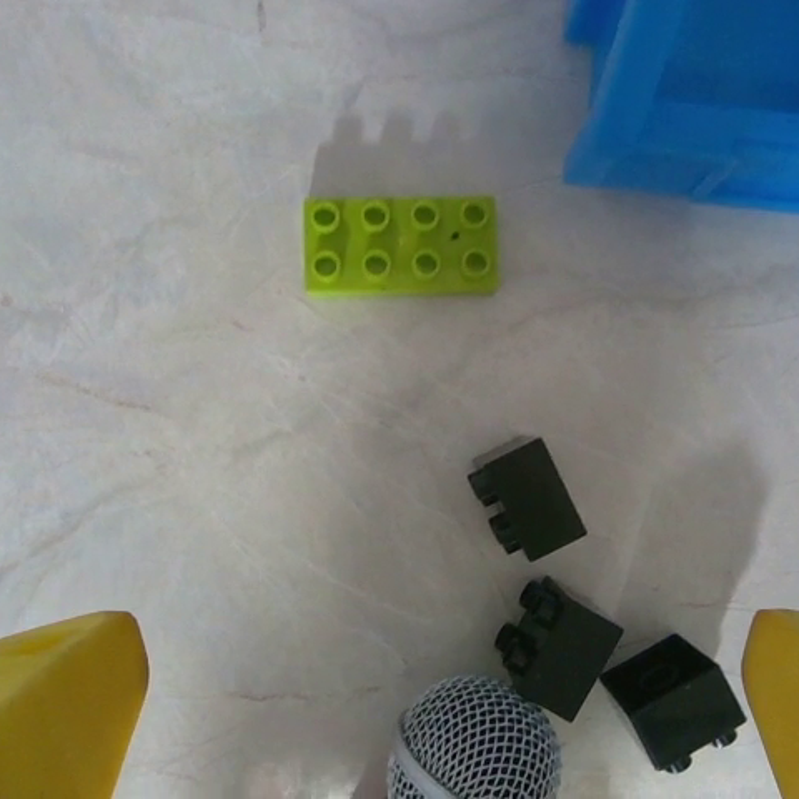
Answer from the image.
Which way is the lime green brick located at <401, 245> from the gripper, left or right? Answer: Left
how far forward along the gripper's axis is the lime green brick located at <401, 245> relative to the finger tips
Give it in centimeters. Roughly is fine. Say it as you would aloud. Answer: Fifteen centimetres
